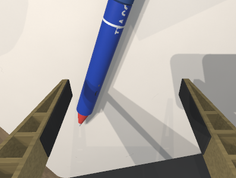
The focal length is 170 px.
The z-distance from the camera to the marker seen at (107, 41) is 9.7cm.
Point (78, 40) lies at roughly 11.2cm from the camera.
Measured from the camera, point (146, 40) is 10.9cm away.
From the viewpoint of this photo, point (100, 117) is 15.8cm away.
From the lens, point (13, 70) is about 12.9cm away.
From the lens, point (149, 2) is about 9.4cm away.
